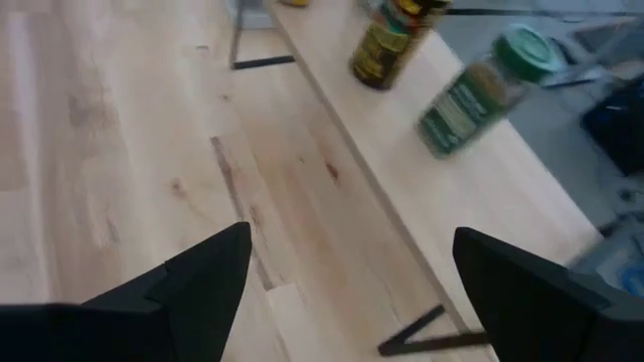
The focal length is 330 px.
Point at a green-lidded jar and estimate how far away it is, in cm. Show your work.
Position in the image: (490, 86)
Endpoints: (467, 66), (505, 113)
Apparent size = sqrt((505 - 467)**2 + (113 - 66)**2) = 60 px
Real size ~ 4.5 cm
Distance = focal length * real size / apparent size = 330 * 4.5 / 60 = 24.8 cm
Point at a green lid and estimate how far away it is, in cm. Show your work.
Position in the image: (528, 54)
Endpoints: (505, 31), (549, 75)
Apparent size = sqrt((549 - 505)**2 + (75 - 31)**2) = 62 px
Real size ~ 4.1 cm
Distance = focal length * real size / apparent size = 330 * 4.1 / 62 = 21.8 cm
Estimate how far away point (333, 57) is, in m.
0.314
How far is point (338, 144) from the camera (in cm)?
45.9
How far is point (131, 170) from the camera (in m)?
0.354
